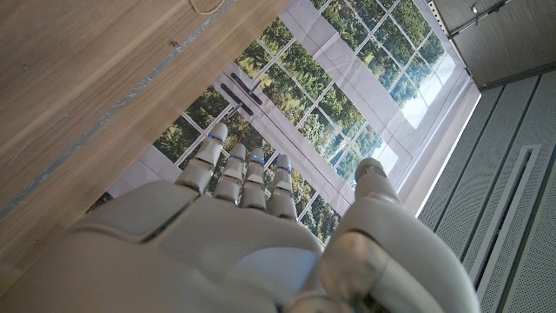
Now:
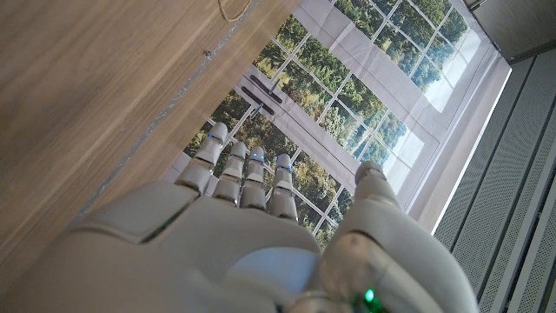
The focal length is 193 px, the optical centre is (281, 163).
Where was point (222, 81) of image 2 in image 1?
[198, 75]
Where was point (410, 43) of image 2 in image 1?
[391, 59]
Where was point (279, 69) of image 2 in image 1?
[261, 71]
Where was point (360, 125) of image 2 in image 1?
[339, 134]
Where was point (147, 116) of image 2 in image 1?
[100, 103]
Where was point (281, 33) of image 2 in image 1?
[267, 34]
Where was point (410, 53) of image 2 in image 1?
[390, 69]
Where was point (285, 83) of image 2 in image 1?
[266, 85]
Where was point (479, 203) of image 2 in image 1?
[448, 217]
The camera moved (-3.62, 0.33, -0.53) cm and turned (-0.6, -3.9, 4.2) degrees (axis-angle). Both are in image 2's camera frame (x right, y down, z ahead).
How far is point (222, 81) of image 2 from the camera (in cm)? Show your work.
In image 1: (198, 75)
Lens distortion: small, but non-square pixels can throw off triangulation
Depth ~ 48.5 cm
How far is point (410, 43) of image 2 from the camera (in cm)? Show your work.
In image 1: (391, 59)
Lens distortion: small, but non-square pixels can throw off triangulation
Depth ~ 78.0 cm
